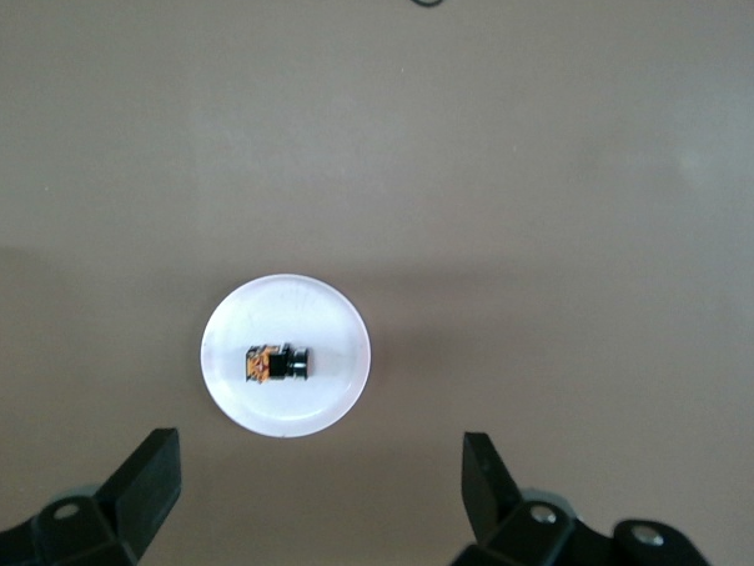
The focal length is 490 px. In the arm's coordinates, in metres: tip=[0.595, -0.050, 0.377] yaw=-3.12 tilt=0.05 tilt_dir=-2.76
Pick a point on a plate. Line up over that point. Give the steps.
Plate: pixel (297, 310)
Going straight down, the gripper lands at: (327, 290)
Offset right in the image ≈ -0.035 m
Offset up in the image ≈ -0.023 m
Image right, in the arm's axes = (cos(yaw), sin(yaw)) = (cos(-3.12), sin(-3.12)) = (-1.000, -0.022)
Image up, in the arm's axes = (-sin(yaw), cos(yaw)) = (0.022, -1.000)
Move = offset right * image right + offset up * image up = -0.035 * (-1.000, -0.022) + (-0.023) * (0.022, -1.000) = (0.034, 0.024) m
Goal = tip + move = (0.595, -0.050) + (0.034, 0.024) = (0.629, -0.026) m
Distance to move = sqrt(0.034^2 + 0.024^2) = 0.042 m
Lined up before the move (within 0.02 m)? 0.042 >= 0.02, so no
